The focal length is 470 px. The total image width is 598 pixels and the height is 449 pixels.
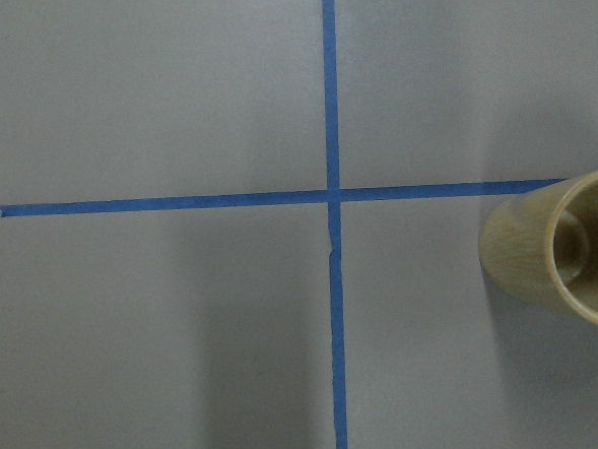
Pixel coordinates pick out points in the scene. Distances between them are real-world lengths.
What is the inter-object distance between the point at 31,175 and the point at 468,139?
366 mm

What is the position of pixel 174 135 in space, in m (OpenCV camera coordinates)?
(-0.104, -0.074, 0.392)

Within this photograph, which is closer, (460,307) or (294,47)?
(460,307)

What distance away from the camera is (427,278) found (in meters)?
0.36

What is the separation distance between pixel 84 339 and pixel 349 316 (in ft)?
0.72

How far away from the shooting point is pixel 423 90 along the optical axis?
369 mm

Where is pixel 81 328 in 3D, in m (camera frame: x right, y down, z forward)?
(-0.181, 0.087, 0.394)

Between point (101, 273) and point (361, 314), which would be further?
point (101, 273)

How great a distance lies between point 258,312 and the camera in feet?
1.24

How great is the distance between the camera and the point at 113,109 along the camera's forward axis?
399 mm

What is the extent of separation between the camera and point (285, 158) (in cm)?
38.0

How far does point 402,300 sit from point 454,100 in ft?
0.53

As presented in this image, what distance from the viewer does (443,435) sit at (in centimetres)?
35.7

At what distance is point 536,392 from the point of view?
1.149 feet

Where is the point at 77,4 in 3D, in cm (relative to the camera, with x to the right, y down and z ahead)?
(-19.3, -19.2, 40.7)

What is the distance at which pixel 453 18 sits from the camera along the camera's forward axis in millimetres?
369

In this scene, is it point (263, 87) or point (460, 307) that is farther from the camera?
point (263, 87)

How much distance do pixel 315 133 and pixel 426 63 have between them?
0.10 m

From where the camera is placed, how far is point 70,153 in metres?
0.40

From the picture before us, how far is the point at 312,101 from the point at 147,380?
264 mm

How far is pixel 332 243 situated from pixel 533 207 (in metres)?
0.15
